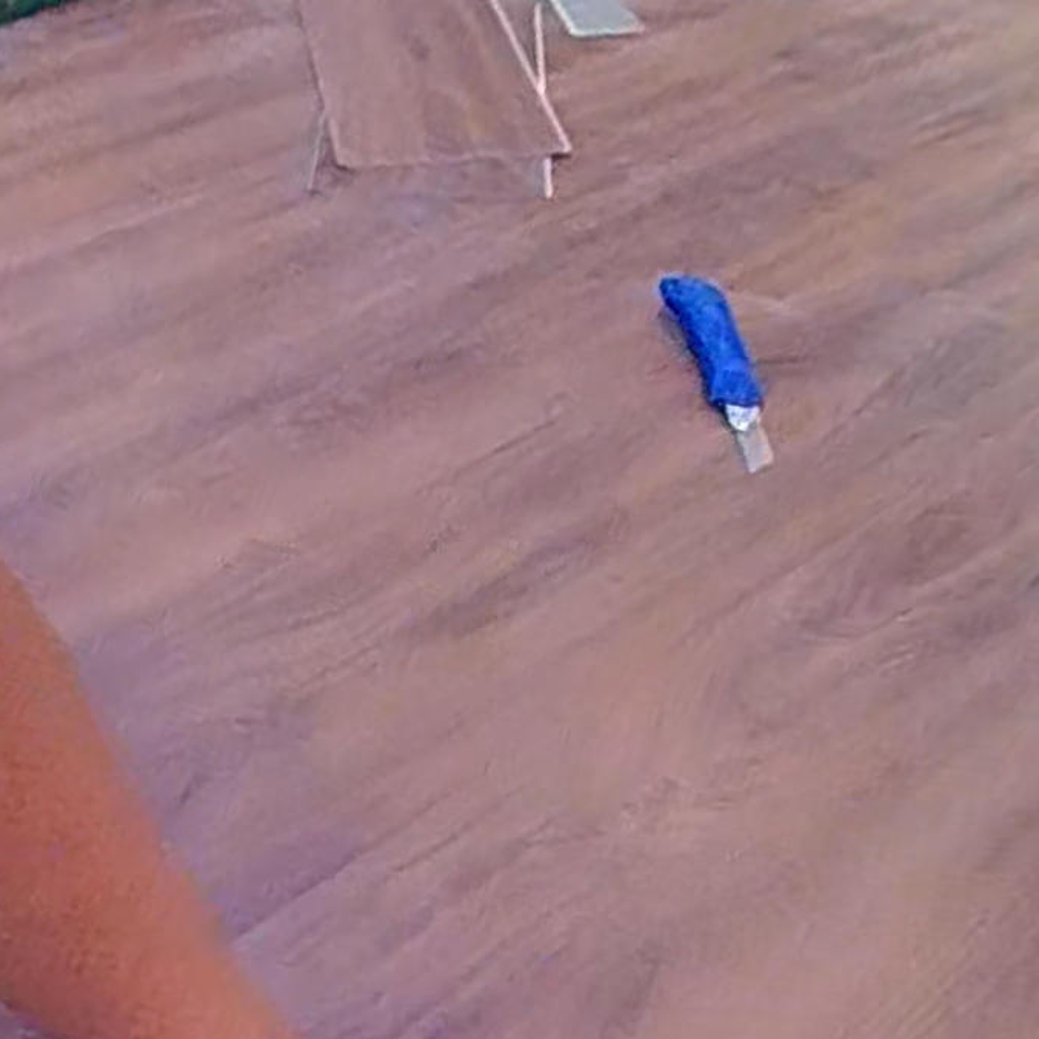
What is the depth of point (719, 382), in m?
0.779
